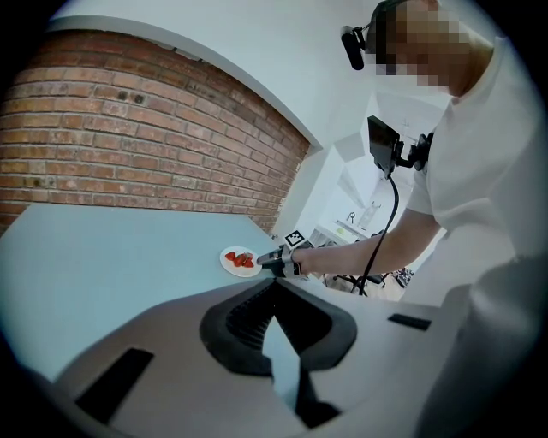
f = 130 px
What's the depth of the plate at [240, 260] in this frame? 16.4 inches
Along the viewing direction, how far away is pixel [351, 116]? 28.1 inches
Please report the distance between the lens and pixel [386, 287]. 91.9 inches
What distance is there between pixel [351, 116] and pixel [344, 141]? 7.8 inches
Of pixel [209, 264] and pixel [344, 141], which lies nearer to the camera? Pixel [209, 264]
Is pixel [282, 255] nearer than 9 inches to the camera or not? Nope
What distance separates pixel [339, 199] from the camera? 91.8 inches
